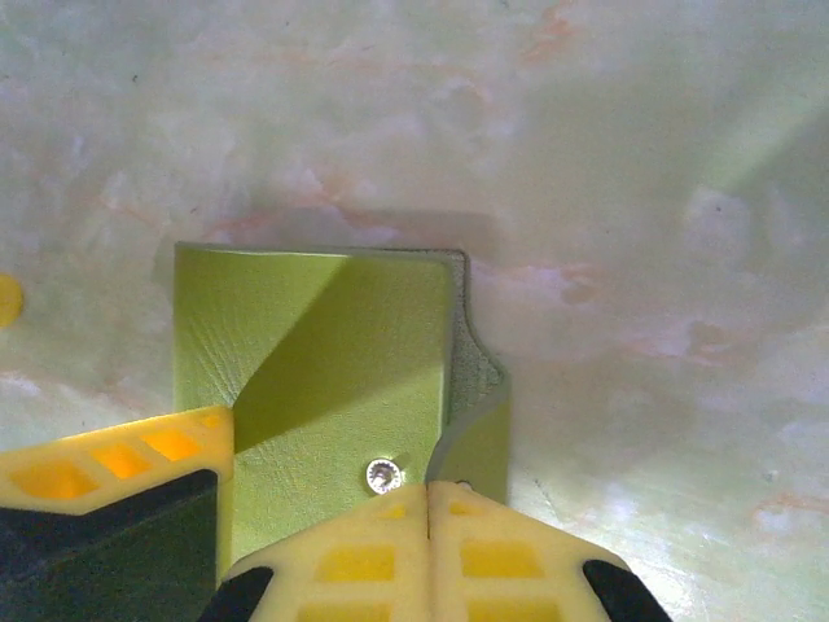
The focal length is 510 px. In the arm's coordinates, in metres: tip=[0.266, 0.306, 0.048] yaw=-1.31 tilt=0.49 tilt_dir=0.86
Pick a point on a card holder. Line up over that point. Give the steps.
Card holder: pixel (324, 350)
Spot straight below the gripper: (449, 478)
Error right in the image ≈ -0.029 m
Error up in the image ≈ 0.027 m
Image right, in the arm's axes = (cos(yaw), sin(yaw)) = (cos(-1.31), sin(-1.31)) = (0.258, -0.966)
Image up, in the arm's axes = (-sin(yaw), cos(yaw)) = (0.966, 0.258)
Move = error right · image right + error up · image up = -0.029 · (0.258, -0.966) + 0.027 · (0.966, 0.258) = (0.019, 0.035) m
Goal = tip + move = (0.266, 0.306) + (0.019, 0.035) = (0.285, 0.341) m
Length of the move = √(0.019² + 0.035²) = 0.040 m
Lined up already (within 0.02 m)? 0.040 ≥ 0.02, so no
